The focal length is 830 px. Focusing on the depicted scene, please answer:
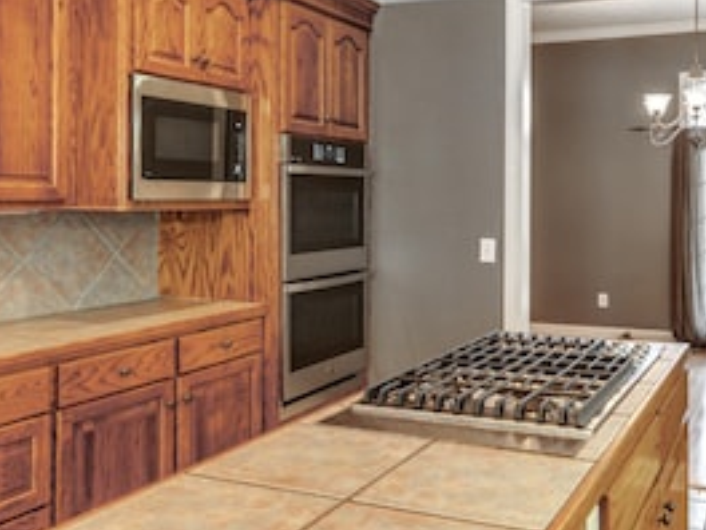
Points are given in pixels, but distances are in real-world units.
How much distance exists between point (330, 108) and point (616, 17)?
4.23 m

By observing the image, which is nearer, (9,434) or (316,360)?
(9,434)

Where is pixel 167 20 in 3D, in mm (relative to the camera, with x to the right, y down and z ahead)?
(-679, -916, 3144)

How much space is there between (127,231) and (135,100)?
80 centimetres

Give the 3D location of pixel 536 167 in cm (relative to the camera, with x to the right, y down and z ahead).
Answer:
(177, -94, 775)

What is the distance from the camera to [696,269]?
23.0 ft

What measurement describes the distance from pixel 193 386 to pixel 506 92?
201cm

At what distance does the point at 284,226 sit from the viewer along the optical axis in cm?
360

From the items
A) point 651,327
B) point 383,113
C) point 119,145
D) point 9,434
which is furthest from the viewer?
point 651,327

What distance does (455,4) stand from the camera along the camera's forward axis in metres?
4.05

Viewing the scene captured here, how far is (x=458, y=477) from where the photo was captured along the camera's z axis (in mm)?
1342

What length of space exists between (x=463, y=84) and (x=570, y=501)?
10.2 feet

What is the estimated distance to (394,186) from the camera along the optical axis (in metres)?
4.26

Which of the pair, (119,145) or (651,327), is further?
(651,327)

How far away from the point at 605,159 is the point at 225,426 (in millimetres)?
5253

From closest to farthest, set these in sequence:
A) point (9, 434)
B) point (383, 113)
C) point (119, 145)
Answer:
point (9, 434) < point (119, 145) < point (383, 113)

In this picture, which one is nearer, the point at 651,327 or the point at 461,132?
the point at 461,132

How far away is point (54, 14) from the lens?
2.95 m

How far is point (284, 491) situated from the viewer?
1326mm

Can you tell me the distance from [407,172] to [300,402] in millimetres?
1285

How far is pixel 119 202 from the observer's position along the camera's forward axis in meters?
3.01

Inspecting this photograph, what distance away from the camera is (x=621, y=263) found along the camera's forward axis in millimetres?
7437

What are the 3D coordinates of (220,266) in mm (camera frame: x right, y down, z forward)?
(-563, 1, 3701)
